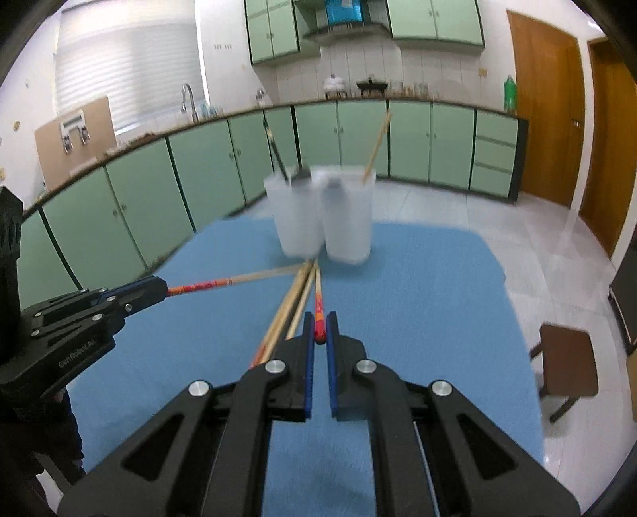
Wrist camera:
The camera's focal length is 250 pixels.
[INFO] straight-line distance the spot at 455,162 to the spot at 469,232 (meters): 1.7
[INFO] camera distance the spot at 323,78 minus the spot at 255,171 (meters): 0.3
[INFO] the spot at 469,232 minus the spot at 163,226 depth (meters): -0.9
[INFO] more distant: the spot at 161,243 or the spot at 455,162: spot at 455,162
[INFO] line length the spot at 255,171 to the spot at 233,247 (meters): 1.6
